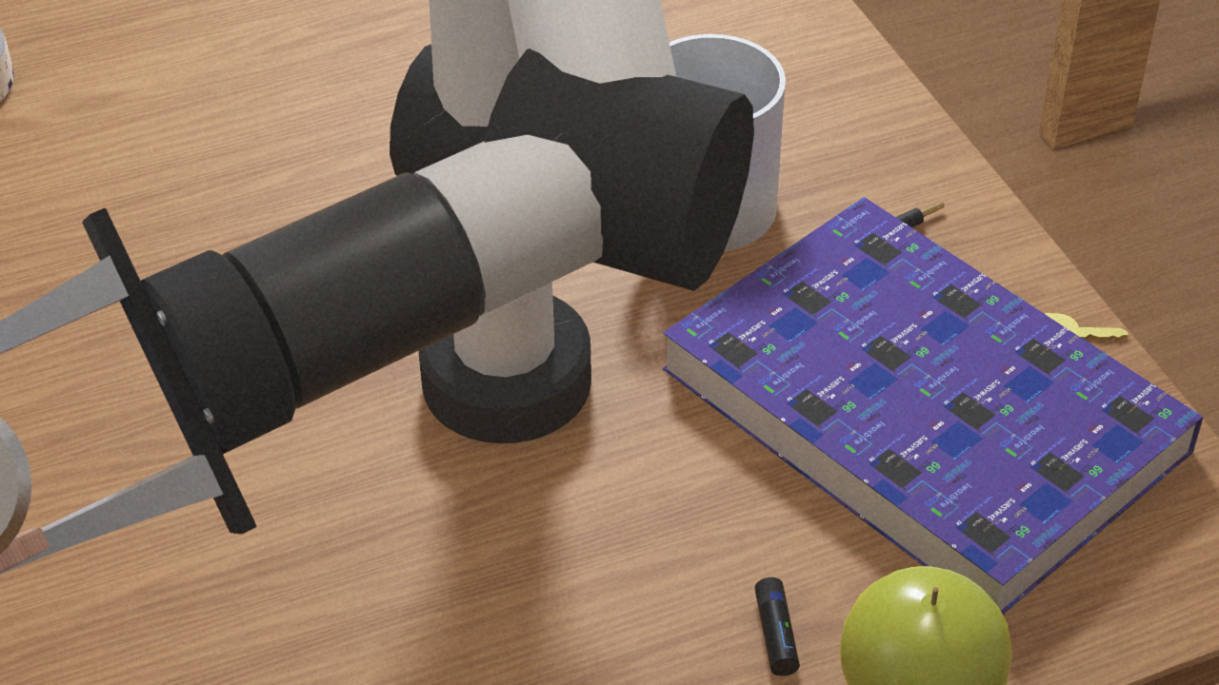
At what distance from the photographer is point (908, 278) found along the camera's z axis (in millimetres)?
1180

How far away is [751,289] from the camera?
1.174 meters

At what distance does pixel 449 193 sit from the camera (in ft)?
2.316

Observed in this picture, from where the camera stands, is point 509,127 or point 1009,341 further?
point 1009,341

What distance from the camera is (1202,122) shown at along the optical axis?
2.788 m

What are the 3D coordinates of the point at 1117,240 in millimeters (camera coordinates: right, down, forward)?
(624, -126, 2630)

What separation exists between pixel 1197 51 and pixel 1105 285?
0.497 metres

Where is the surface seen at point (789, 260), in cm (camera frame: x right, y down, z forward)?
(10.0, -4.6, 119.1)

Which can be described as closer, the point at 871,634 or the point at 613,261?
the point at 613,261

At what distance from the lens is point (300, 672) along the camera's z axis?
3.383 feet

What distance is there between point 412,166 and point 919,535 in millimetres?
310

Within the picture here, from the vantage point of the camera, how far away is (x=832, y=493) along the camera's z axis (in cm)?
110.7

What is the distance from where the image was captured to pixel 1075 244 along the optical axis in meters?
2.624

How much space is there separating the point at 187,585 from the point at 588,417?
22.9 cm

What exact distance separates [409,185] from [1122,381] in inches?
21.26

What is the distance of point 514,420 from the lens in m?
1.117
